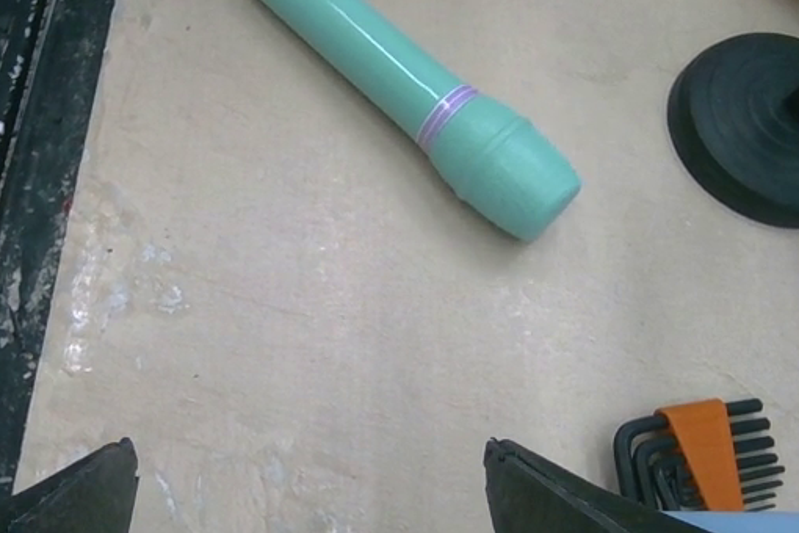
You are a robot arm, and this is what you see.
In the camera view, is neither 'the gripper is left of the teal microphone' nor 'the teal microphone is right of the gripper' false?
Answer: yes
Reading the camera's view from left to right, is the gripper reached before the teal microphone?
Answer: yes
